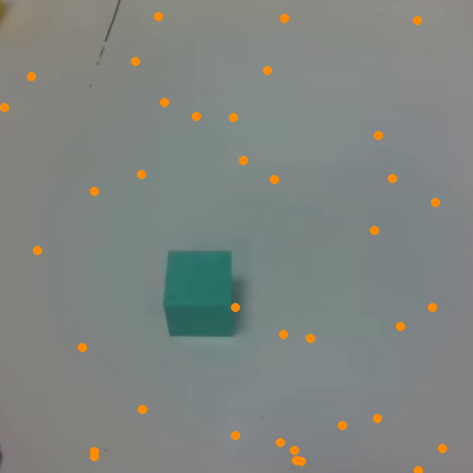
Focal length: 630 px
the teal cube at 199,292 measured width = 4.0 centimeters
